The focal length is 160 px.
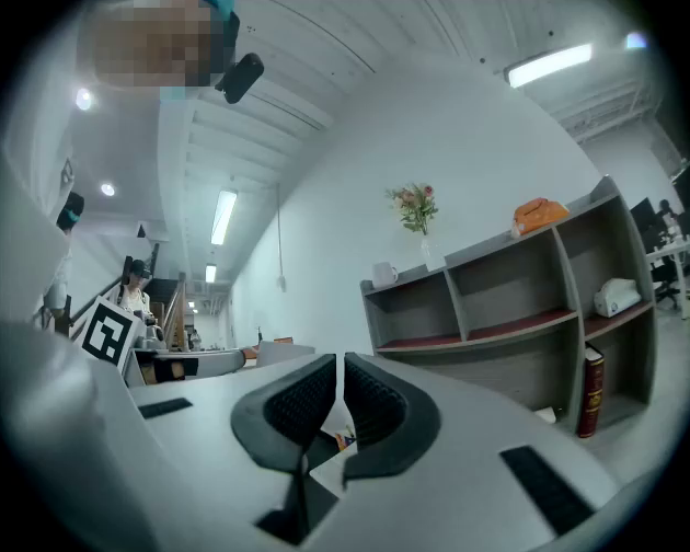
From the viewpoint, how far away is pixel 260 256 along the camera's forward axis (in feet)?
7.213

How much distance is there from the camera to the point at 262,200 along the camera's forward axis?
221.7 cm

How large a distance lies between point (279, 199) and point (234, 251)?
2.202 meters

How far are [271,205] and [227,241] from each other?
1595 mm

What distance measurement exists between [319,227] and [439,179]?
83.0 centimetres

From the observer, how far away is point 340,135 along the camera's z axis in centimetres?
108.4

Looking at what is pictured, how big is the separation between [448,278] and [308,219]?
1140mm

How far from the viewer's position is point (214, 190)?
1748 millimetres

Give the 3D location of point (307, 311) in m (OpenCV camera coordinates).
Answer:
(-0.280, 0.265, 1.197)

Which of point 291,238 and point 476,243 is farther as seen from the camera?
point 291,238

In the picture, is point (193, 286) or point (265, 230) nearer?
point (265, 230)

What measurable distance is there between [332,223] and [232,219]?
231.0 centimetres

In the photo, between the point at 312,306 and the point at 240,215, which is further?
the point at 240,215

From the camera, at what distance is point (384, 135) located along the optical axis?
77.3 centimetres

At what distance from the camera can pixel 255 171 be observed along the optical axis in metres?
1.731

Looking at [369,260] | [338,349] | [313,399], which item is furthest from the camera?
[338,349]

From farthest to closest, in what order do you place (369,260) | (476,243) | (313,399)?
1. (369,260)
2. (476,243)
3. (313,399)

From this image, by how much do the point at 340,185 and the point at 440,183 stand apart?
0.665m

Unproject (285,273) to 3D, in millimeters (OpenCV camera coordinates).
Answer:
(-569, -25, 1524)

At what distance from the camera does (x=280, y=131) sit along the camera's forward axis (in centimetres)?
135.3

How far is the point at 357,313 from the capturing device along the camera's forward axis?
33.36 inches

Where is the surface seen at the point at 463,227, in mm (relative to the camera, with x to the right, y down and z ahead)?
(426, -173, 507)

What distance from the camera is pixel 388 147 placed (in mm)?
758
